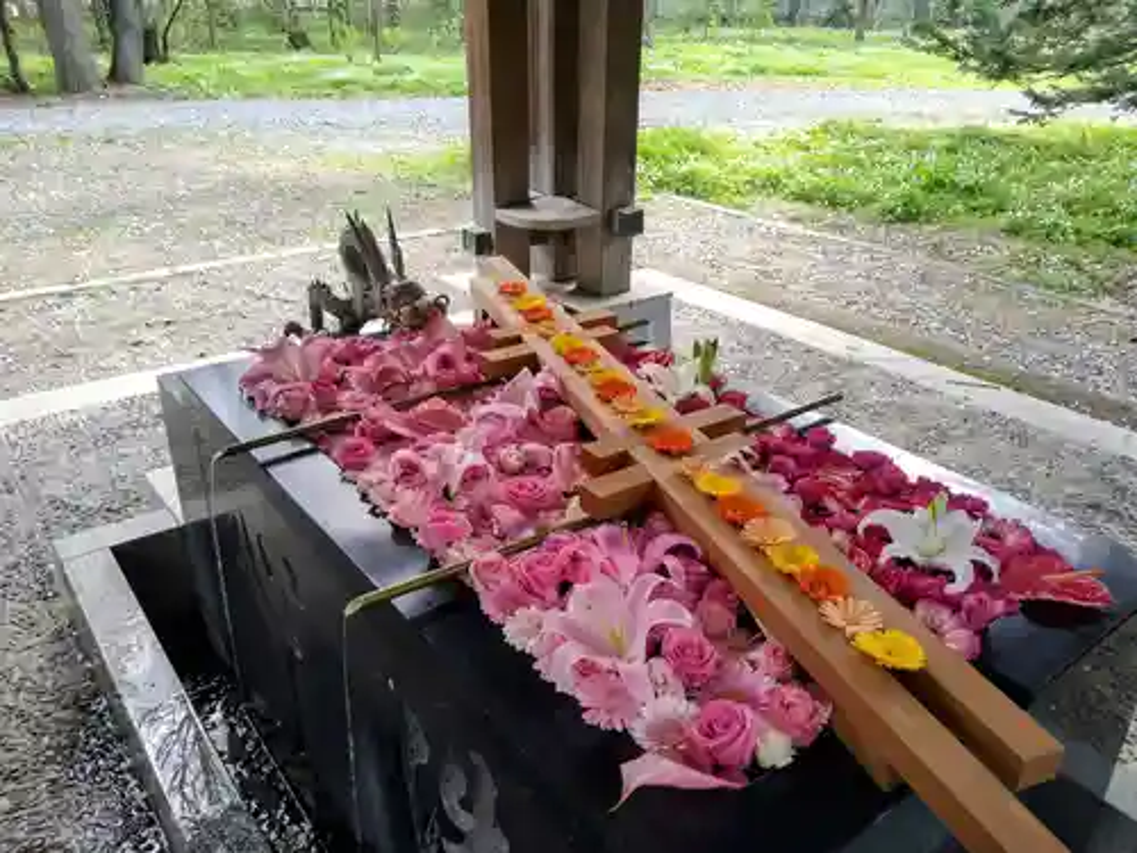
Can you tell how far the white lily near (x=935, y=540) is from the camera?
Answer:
In camera coordinates, the white lily near (x=935, y=540) has a depth of 1.94 metres.
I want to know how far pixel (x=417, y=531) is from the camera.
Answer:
Pixel (x=417, y=531) sits 2.07 metres from the camera.
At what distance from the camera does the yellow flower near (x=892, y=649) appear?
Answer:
The distance between the lens and the yellow flower near (x=892, y=649) is 1.67 metres.
